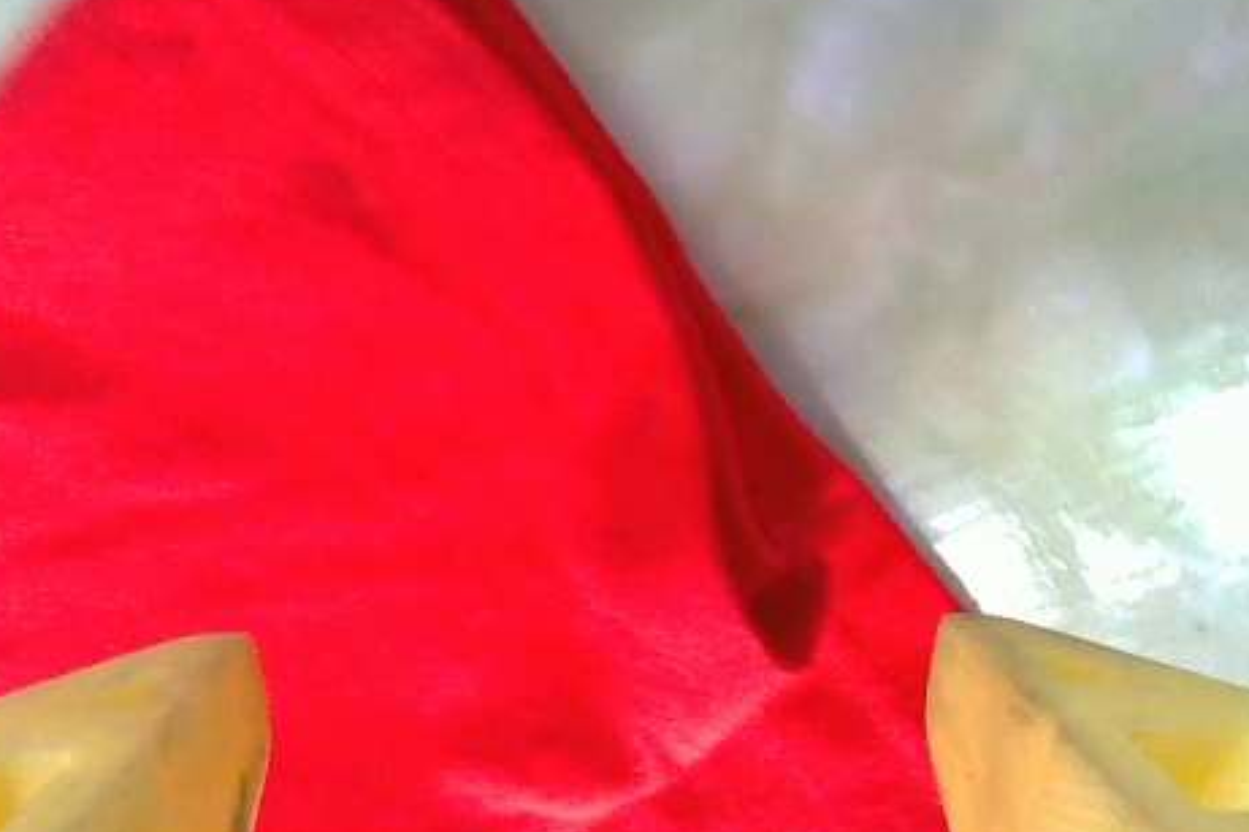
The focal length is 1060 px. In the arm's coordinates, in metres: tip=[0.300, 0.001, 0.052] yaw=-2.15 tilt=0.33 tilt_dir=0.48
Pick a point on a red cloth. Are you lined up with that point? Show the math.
Red cloth: at (283, 318)
Spot straight below the gripper: (690, 464)
Offset right in the image ≈ -0.056 m
Offset up in the image ≈ 0.016 m
Image right, in the arm's axes = (cos(yaw), sin(yaw)) = (cos(-2.15), sin(-2.15)) = (-0.547, -0.837)
Image up, in the arm's axes = (-sin(yaw), cos(yaw)) = (0.837, -0.547)
Move = offset right × image right + offset up × image up = -0.056 × (-0.547, -0.837) + 0.016 × (0.837, -0.547) = (0.044, 0.038) m
New position = tip + move = (0.300, 0.001) + (0.044, 0.038) = (0.344, 0.039) m
Length of the move = √(0.044² + 0.038²) = 0.058 m
Lined up (within 0.02 m)? 0.058 ≥ 0.02, so no
